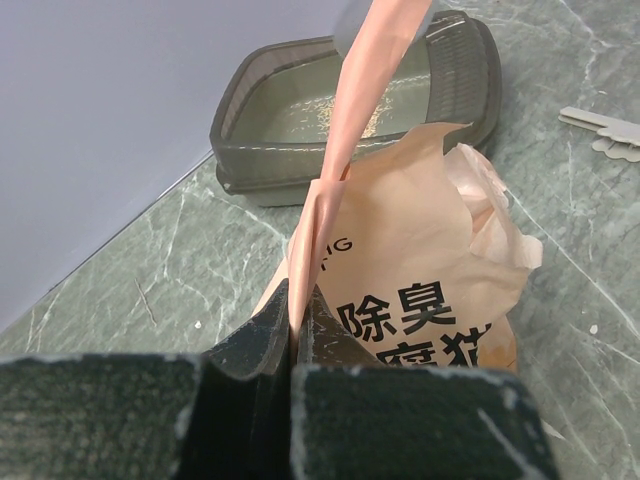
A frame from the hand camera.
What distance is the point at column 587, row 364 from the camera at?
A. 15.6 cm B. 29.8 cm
B
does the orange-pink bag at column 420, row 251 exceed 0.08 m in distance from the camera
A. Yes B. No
A
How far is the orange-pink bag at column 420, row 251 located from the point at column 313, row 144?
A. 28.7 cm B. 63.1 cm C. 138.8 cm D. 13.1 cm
A
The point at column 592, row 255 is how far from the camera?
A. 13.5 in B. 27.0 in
A
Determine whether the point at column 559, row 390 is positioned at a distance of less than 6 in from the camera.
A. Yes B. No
B
